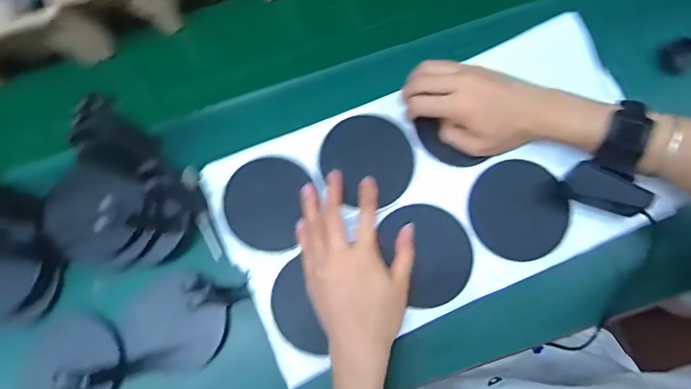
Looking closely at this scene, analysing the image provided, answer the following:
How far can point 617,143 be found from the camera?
1.278 feet

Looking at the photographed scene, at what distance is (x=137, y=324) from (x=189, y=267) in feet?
0.244

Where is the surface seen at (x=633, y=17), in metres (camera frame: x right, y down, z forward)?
(0.504, -0.309, 0.791)

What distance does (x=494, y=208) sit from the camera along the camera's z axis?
0.428m

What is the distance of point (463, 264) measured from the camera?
42.1 centimetres

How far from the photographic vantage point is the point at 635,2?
2.515 feet

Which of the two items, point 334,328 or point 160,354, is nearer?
point 334,328

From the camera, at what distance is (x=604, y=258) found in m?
0.467

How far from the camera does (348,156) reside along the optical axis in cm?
45.7

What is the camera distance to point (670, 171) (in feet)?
1.367

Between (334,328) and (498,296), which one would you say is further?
(498,296)

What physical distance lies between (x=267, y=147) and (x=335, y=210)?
106 mm

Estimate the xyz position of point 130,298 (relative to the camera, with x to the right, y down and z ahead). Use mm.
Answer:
(-216, 105, 487)

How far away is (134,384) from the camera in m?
0.480

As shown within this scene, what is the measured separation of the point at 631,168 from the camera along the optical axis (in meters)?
0.391

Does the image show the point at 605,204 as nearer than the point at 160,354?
Yes

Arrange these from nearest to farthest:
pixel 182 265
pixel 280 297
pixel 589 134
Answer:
pixel 589 134 < pixel 280 297 < pixel 182 265

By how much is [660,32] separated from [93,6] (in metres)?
0.853

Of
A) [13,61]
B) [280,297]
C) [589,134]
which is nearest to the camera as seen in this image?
[589,134]

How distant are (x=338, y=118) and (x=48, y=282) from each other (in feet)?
1.122

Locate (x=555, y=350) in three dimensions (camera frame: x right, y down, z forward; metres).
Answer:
(0.229, 0.170, 0.498)

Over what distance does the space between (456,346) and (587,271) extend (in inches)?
6.33
